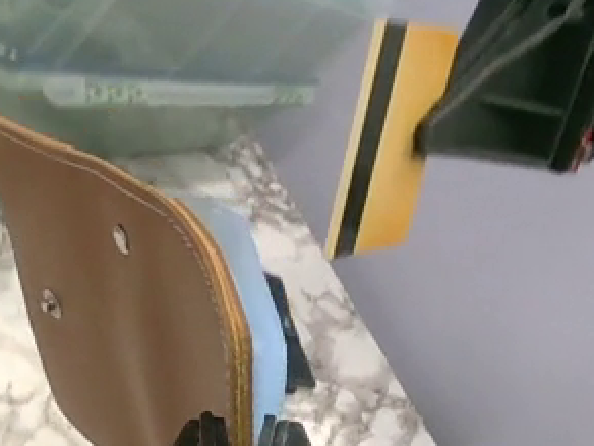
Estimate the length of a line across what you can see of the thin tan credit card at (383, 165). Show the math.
Physical span: about 8.4 cm
Endpoints: (362, 250), (419, 25)
Apparent span = sqrt((419 - 362)^2 + (250 - 25)^2) = 232 px
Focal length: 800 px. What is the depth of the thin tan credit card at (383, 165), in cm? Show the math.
Distance from the camera = focal length * physical span / apparent span = 800 * 8.4 / 232 = 29.0 cm
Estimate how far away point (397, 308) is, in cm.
85.9
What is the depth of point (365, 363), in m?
0.796
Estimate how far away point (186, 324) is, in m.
0.156
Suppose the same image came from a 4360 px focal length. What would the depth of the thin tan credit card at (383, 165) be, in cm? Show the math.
Distance from the camera = focal length * physical span / apparent span = 4360 * 8.4 / 232 = 157.9 cm
